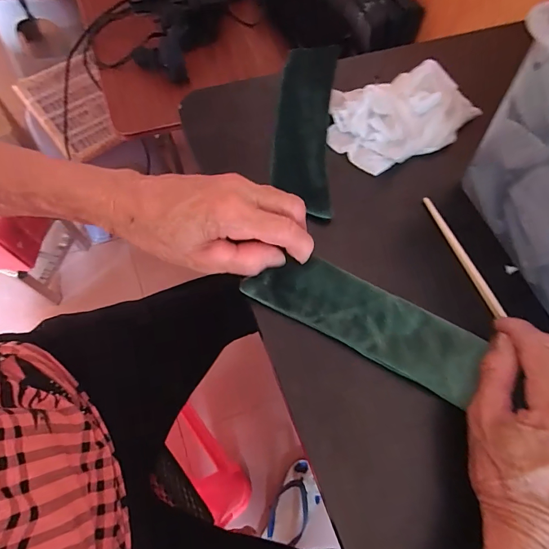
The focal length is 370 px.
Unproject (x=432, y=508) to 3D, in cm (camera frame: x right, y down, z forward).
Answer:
(10.3, 15.3, 24.4)

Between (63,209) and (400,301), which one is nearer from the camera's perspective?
(63,209)

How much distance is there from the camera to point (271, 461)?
93.0 cm

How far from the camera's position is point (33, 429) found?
0.287m

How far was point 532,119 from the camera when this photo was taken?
0.827 feet

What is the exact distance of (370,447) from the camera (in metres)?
0.250

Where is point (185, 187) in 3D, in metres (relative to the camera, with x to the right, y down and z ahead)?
(-0.059, -0.057, 0.246)

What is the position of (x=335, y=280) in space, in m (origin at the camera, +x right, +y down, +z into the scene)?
(0.048, 0.005, 0.291)

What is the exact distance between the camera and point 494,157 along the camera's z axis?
299 millimetres

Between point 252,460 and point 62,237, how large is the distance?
2.727ft

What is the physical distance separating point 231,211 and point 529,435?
0.215 metres

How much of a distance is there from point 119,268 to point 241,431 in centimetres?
64.6

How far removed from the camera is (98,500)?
0.341 metres

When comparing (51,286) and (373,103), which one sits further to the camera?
(51,286)

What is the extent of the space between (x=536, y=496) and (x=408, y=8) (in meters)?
0.737

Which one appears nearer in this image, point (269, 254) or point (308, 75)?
point (269, 254)

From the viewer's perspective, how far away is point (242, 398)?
100.1 cm

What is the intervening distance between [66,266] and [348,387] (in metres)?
1.149

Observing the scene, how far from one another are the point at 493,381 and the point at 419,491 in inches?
3.45

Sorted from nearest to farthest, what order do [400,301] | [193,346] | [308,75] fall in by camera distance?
[400,301]
[308,75]
[193,346]

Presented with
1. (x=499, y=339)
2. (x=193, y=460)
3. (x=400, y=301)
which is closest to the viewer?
(x=499, y=339)

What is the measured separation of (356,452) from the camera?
0.817 feet

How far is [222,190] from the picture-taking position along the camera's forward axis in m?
0.237
